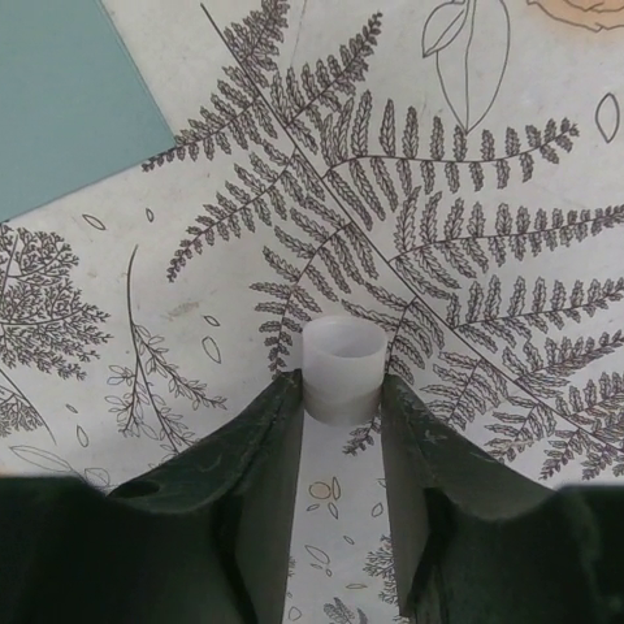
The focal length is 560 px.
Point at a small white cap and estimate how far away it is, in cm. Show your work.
Position in the image: (342, 338)
Edge pixels: (344, 316), (344, 425)
Apparent span = 425 − 316 = 109 px
True span ≈ 2.7 cm
Distance = focal length × true span ÷ apparent span = 560 × 2.7 ÷ 109 = 13.9 cm
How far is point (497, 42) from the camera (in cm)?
10.7
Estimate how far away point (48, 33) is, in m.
0.114
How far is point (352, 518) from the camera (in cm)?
18.1
